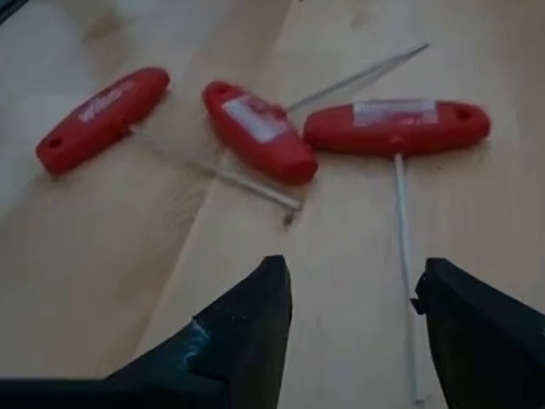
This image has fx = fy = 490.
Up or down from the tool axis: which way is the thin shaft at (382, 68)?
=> Up
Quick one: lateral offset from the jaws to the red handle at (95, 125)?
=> Left: 11.2 centimetres
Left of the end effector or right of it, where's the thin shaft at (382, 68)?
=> Right
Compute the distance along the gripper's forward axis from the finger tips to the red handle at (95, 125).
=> About 12.7 centimetres
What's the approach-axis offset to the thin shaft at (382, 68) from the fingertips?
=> About 16.7 centimetres
